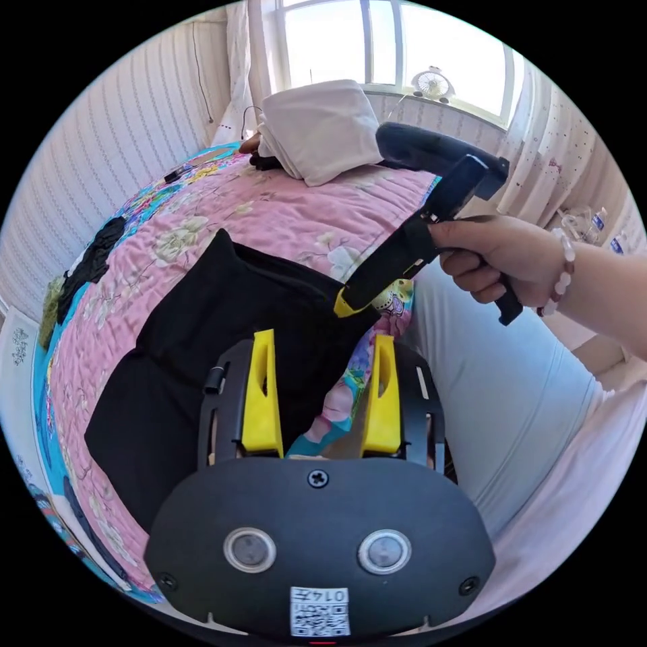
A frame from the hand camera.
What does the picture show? A fisheye view of a bed with clothes on it, where a person's hand holds a black and yellow gripper to a black garment while another gripper points in from the bottom edge.
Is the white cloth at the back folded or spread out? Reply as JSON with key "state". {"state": "folded"}
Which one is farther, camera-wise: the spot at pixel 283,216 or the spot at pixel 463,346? As for the spot at pixel 283,216 and the spot at pixel 463,346, the farther away is the spot at pixel 283,216.
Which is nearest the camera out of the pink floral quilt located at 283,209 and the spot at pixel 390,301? Between the pink floral quilt located at 283,209 and the spot at pixel 390,301, the one closer to the camera is the spot at pixel 390,301.
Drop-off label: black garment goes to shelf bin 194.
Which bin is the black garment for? Shelf bin 194
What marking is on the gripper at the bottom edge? It has a white sticker with a QR code and some printed characters.
